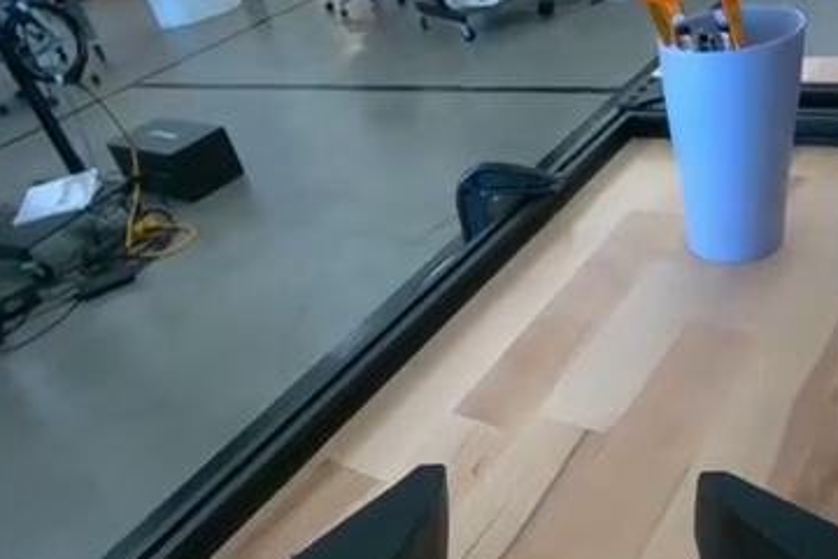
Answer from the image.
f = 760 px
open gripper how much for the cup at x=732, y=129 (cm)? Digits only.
6
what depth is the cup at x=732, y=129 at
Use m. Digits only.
0.40
